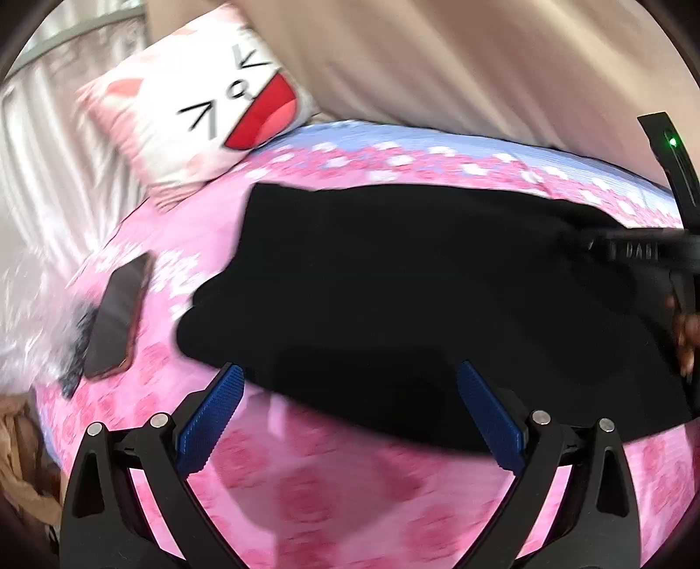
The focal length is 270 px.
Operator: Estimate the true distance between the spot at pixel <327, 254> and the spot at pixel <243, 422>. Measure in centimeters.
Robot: 12.7 centimeters.
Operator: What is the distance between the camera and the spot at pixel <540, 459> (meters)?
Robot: 0.045 meters.
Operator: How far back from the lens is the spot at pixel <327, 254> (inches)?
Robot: 7.6 inches.
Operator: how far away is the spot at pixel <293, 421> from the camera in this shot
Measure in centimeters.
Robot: 13.3 centimeters.
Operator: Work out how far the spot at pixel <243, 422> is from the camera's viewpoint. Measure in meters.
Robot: 0.133 meters.
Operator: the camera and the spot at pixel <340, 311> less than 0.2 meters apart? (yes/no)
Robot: Yes.
